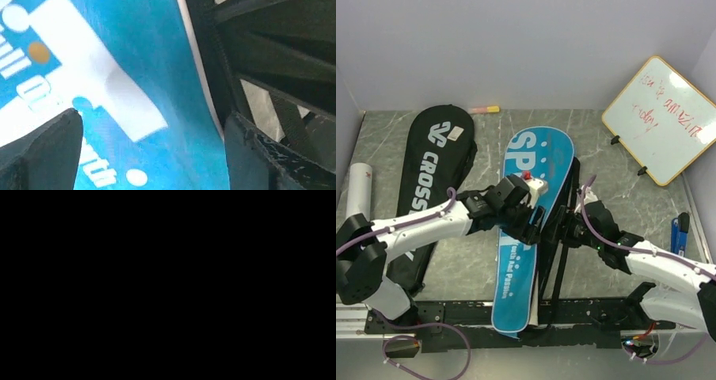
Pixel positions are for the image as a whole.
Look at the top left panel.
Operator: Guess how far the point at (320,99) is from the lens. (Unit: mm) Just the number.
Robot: 140
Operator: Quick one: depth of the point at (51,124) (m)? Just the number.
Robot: 0.121
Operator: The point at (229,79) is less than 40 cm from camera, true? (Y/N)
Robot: Y
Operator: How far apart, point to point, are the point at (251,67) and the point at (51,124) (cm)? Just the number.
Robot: 8.1
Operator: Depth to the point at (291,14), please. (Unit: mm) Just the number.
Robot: 122
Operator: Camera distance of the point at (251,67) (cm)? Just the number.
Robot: 15.2
